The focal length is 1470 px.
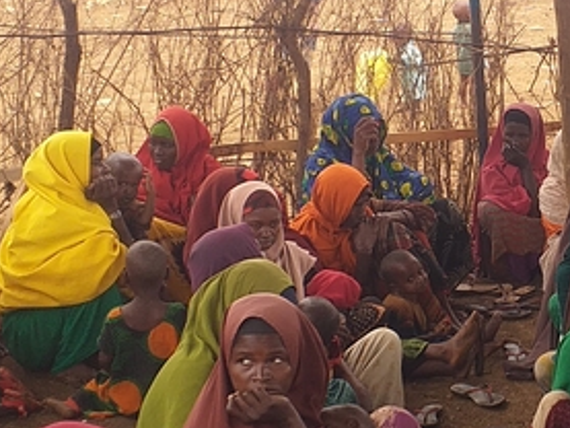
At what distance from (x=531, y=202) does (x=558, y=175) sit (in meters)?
0.29

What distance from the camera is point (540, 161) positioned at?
7.45m

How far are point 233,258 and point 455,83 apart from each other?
2.56 meters

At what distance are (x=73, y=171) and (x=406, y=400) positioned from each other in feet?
5.59

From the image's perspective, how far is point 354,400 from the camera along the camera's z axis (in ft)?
16.7

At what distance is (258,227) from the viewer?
6088mm

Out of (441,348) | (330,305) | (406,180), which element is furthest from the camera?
(406,180)

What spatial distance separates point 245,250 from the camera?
5.66 meters

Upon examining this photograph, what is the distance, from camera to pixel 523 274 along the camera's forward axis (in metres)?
7.32

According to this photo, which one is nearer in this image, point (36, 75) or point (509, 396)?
point (509, 396)

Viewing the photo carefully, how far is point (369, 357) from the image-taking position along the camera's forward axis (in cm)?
542

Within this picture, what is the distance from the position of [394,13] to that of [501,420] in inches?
109

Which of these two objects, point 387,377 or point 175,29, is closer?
point 387,377

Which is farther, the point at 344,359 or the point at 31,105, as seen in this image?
the point at 31,105

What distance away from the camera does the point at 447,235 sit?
285 inches

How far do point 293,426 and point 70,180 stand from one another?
2.68 m

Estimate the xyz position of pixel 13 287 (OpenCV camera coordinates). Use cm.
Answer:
(-110, 30, 643)

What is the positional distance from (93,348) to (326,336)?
1615mm

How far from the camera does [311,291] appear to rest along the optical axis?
250 inches

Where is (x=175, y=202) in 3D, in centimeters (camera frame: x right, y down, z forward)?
(-50, -5, 724)

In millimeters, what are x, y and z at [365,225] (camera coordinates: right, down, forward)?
(361, 51, 6682)

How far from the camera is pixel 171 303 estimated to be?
20.3ft

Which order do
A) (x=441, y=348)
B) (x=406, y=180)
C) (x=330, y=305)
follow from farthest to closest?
(x=406, y=180)
(x=441, y=348)
(x=330, y=305)
